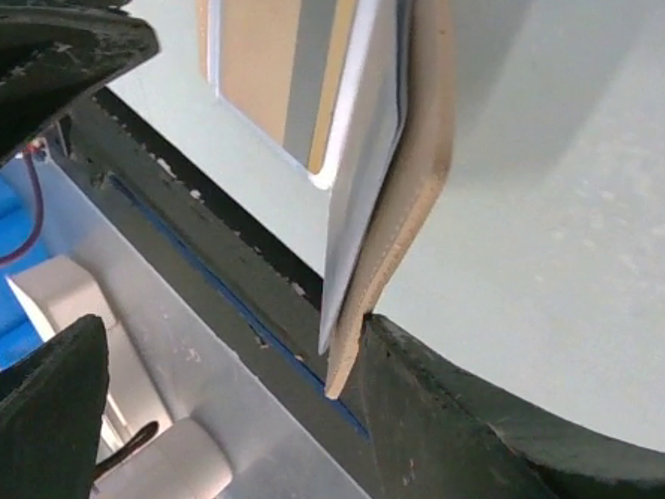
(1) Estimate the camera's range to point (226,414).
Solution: 20.1 inches
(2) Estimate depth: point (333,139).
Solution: 8.5 inches
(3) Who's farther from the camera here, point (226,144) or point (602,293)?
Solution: Point (226,144)
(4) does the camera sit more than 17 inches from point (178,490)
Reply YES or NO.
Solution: YES
